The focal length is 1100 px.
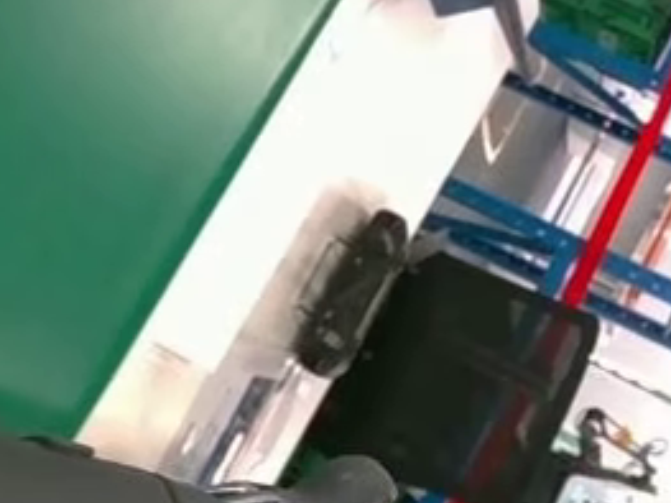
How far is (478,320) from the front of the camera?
6.524 feet

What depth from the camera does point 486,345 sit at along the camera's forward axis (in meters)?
1.985

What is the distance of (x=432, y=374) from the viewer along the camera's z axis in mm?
2006

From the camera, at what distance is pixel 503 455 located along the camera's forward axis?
198.2 centimetres
